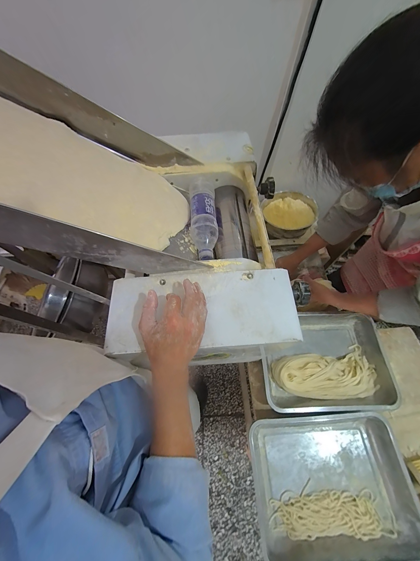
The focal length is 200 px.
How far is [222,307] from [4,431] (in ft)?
0.899

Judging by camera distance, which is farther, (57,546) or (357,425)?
(357,425)

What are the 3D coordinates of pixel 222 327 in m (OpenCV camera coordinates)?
(0.021, 0.078, 0.333)

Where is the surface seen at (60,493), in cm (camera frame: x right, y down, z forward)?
(-10.5, 14.9, 14.0)

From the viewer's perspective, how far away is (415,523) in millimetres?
473

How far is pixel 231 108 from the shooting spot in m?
0.689

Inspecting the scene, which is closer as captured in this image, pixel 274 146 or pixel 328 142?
pixel 328 142

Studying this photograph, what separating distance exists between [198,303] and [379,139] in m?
0.333

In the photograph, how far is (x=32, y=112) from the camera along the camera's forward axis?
1.253 ft

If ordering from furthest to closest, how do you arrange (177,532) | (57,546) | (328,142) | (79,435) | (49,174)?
(49,174) → (328,142) → (177,532) → (79,435) → (57,546)

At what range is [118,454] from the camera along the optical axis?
26.6 cm

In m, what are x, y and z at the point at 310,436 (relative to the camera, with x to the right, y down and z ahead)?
(0.294, 0.457, 0.589)

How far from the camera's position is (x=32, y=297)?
1381 millimetres

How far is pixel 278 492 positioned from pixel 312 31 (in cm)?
121.2

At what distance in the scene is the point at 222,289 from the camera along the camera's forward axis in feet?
1.186

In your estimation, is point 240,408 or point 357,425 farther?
point 240,408

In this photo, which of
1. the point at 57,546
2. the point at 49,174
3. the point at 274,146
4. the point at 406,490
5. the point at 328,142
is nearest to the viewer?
the point at 57,546

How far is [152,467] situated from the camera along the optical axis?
0.241 meters

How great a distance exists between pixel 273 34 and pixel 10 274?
1881 mm

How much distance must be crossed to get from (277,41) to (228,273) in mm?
667

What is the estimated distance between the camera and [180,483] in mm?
234

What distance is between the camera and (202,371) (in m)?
1.221

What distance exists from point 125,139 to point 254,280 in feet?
1.361
